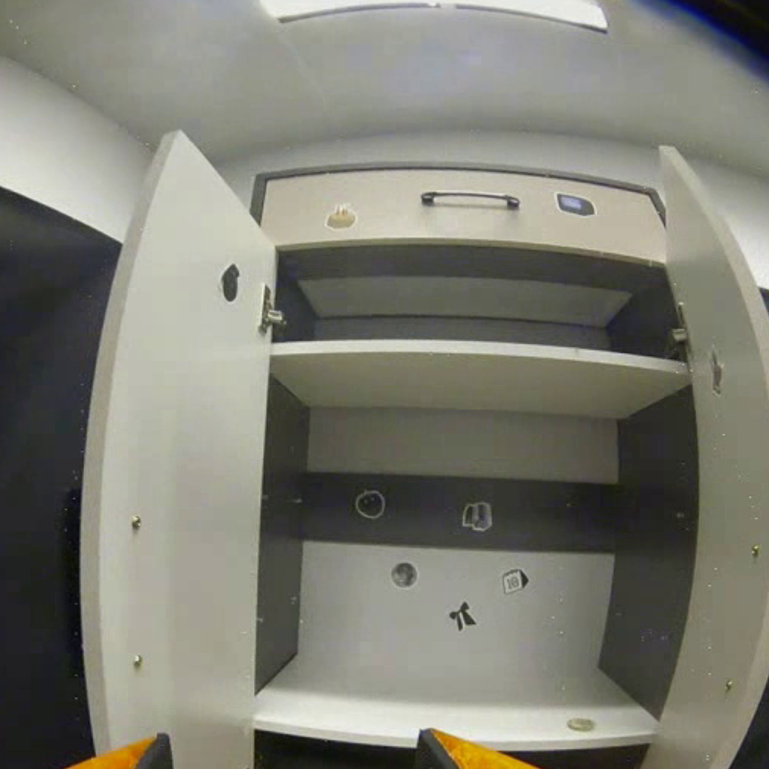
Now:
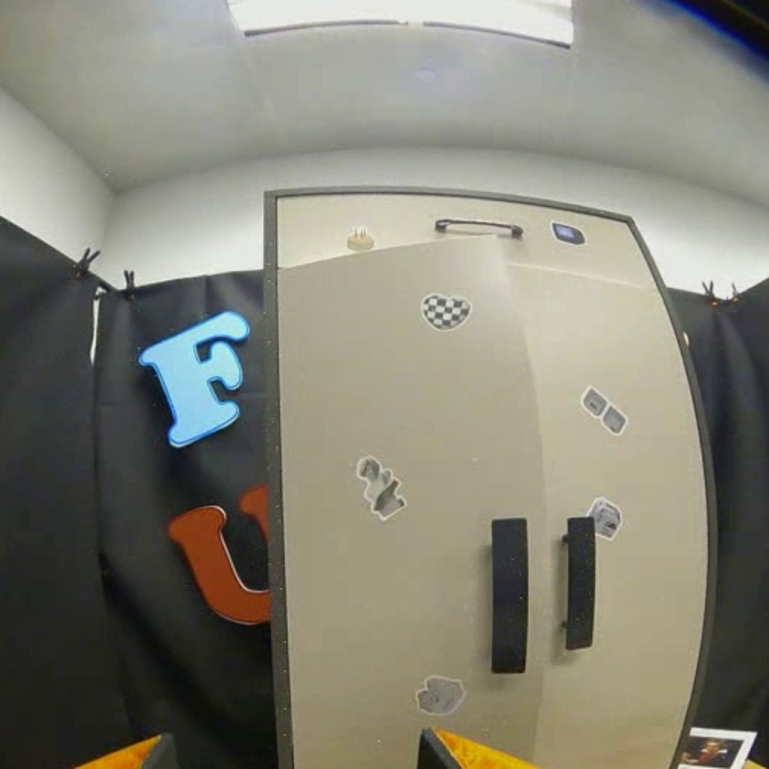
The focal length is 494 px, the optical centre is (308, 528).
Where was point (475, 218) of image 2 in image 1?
[467, 190]
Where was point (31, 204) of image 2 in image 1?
[74, 189]
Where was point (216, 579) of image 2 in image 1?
hidden
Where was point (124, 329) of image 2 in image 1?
hidden
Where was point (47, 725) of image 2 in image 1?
[59, 677]
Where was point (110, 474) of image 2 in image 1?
hidden
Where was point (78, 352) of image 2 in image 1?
hidden
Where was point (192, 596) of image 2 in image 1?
hidden
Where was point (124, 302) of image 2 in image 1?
hidden
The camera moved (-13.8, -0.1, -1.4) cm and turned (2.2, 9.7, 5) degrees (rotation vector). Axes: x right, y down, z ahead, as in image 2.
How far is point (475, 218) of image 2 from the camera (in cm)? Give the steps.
Match in image 1: (467, 190)
Lens distortion: too large to triangulate
Depth by eye ≈ 49.0 cm
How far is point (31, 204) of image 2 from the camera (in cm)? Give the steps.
Match in image 1: (74, 189)
Lens distortion: too large to triangulate
Depth by eye ≈ 106.0 cm
